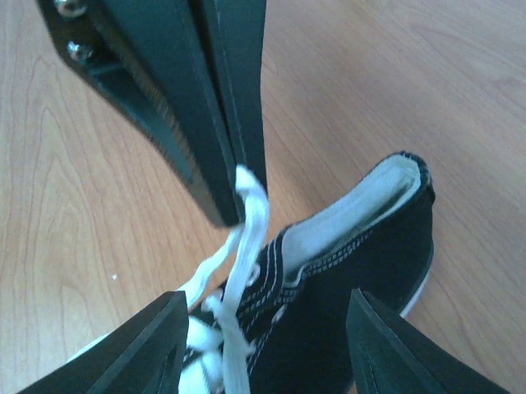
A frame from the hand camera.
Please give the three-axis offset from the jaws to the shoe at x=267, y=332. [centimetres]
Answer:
0.0 centimeters right, 3.3 centimeters down and 2.1 centimeters forward to get there.
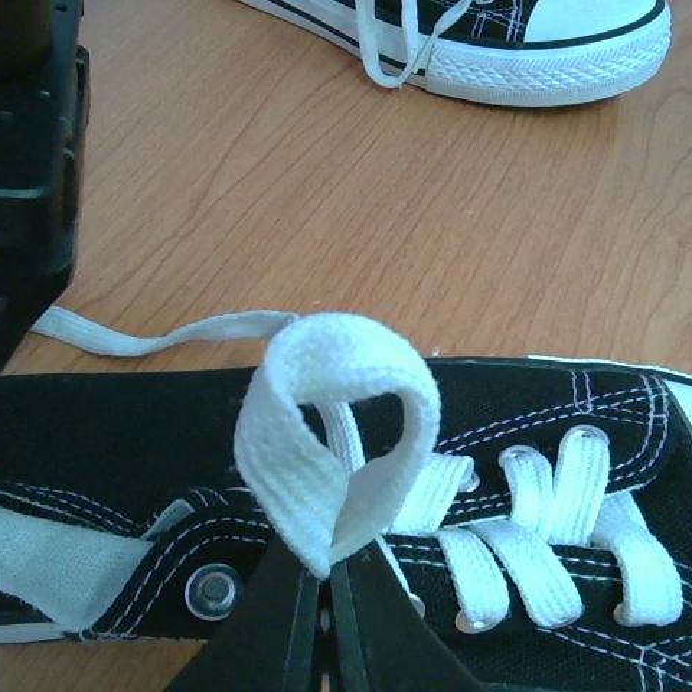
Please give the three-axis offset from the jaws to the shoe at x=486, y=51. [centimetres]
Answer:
6.9 centimeters right, 8.7 centimeters up and 20.1 centimeters forward to get there.
